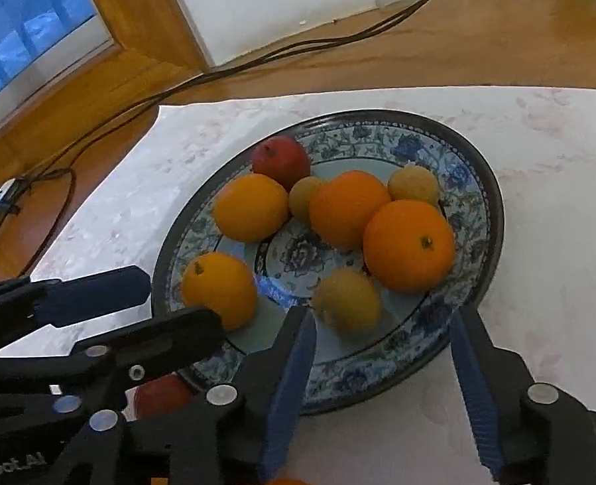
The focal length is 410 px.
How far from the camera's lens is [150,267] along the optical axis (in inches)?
9.81

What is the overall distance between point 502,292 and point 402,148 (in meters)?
0.099

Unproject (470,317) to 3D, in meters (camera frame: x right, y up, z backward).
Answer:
(0.046, -0.021, -0.103)

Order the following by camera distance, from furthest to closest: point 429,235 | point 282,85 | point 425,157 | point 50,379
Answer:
point 282,85 → point 425,157 → point 429,235 → point 50,379

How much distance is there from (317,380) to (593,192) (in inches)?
5.93

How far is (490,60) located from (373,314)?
0.236 metres

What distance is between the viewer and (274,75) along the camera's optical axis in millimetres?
391

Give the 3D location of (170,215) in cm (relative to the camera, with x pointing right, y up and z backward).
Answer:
(-9.0, 1.7, -27.7)

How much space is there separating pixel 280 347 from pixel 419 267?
0.064 meters

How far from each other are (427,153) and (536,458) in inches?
6.59

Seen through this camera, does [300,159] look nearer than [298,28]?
Yes

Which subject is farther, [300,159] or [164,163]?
[164,163]

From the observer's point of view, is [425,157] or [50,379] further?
[425,157]

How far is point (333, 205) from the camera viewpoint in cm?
17.0

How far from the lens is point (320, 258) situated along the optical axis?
7.57 inches

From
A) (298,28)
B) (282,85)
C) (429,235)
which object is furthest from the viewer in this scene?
(298,28)

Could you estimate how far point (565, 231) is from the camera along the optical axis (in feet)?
0.490

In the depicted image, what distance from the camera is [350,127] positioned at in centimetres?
23.3

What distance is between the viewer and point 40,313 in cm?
15.3

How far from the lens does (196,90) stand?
0.450 metres

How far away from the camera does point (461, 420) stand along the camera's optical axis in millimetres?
125

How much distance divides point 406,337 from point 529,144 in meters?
0.129

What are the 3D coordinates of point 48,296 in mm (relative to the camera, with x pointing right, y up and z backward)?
(-112, -25, -156)
